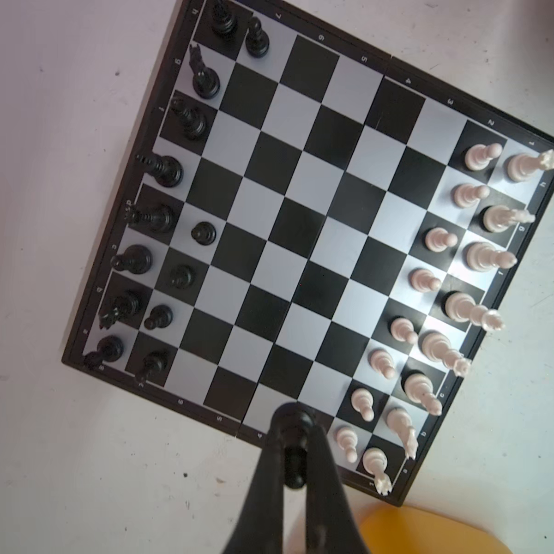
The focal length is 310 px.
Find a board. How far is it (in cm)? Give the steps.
Pixel: (325, 168)
Endpoints: (222, 431), (386, 53)
Apparent span = √((386 − 222)² + (431 − 53)²) = 412 px
Real span ≈ 28.1 cm
Depth = focal length × real span / apparent span = 310 × 28.1 / 412 = 21.1 cm
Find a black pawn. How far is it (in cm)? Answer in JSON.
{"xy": [257, 37], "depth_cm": 20.0}
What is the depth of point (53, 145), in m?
0.232
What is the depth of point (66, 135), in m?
0.231
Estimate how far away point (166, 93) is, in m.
0.212
